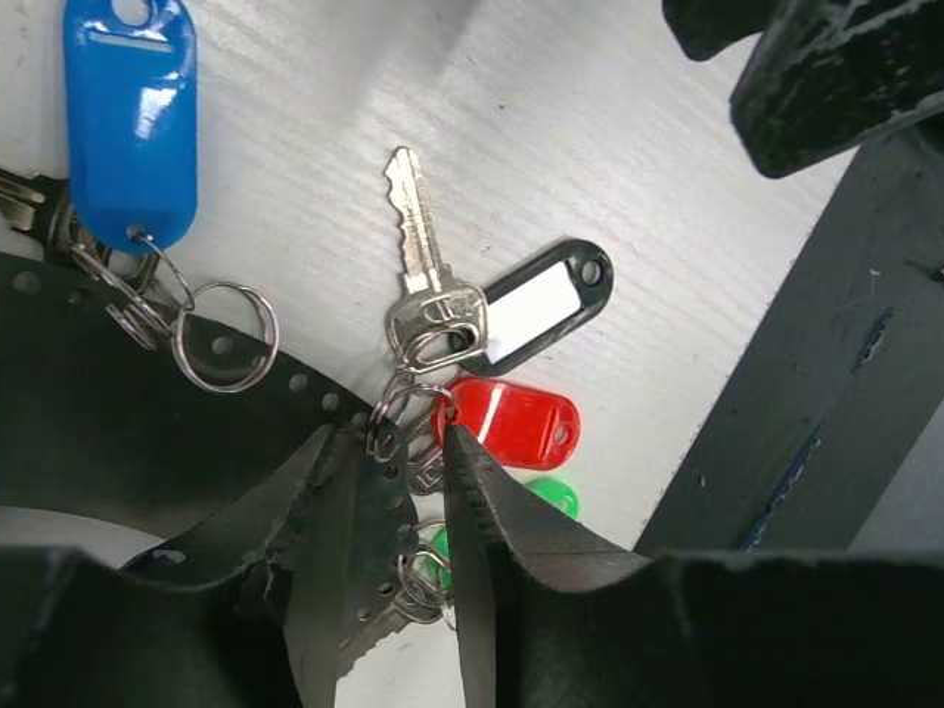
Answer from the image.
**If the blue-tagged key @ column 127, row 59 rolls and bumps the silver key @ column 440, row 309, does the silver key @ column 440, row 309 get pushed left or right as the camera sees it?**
Right.

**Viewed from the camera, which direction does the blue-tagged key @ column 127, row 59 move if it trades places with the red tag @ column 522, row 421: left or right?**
Right.

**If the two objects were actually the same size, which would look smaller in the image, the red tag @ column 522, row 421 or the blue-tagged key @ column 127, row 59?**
The red tag.

